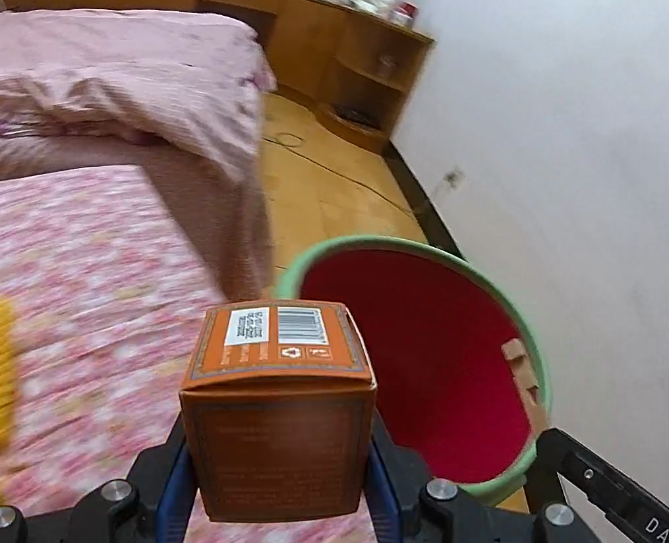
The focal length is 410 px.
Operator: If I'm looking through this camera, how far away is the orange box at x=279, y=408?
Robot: About 3 inches.
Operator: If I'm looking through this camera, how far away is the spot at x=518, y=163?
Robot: About 51 inches.
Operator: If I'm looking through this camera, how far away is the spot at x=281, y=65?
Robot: About 104 inches.
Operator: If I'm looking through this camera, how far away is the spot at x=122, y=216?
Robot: About 12 inches.
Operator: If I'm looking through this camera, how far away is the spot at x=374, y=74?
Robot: About 92 inches.
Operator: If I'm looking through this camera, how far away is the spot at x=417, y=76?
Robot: About 85 inches.
